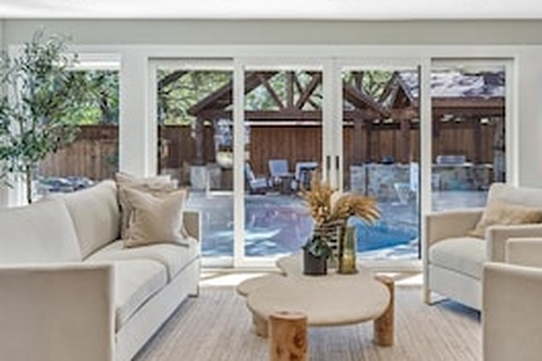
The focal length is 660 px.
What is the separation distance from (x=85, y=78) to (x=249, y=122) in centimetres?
148

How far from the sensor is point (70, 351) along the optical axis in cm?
307

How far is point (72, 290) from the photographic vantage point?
304 centimetres

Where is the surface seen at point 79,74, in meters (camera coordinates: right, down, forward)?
(-1.58, -0.89, 5.61)

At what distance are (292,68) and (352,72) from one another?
0.56m

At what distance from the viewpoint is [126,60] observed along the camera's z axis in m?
6.17

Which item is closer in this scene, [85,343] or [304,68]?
[85,343]

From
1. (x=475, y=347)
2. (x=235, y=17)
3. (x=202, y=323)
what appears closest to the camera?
(x=475, y=347)

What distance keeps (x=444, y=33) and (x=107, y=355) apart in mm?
4233

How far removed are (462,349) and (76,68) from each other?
13.9ft

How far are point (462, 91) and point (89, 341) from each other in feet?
13.9

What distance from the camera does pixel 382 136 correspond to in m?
6.06

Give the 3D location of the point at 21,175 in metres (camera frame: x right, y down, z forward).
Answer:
(-2.19, -0.06, 6.08)

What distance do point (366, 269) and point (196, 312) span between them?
5.85 ft

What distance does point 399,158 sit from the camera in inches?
240

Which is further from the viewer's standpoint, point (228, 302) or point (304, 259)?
point (228, 302)

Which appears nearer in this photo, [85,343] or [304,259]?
[85,343]

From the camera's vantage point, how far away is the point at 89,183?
250 inches

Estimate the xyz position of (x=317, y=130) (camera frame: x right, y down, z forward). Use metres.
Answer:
(0.44, -0.48, 6.10)

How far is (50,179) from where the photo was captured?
638 cm

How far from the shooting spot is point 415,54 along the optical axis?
5.93 metres

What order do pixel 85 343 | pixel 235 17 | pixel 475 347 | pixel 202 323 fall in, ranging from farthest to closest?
1. pixel 235 17
2. pixel 202 323
3. pixel 475 347
4. pixel 85 343

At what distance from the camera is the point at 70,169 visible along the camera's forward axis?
6354 millimetres
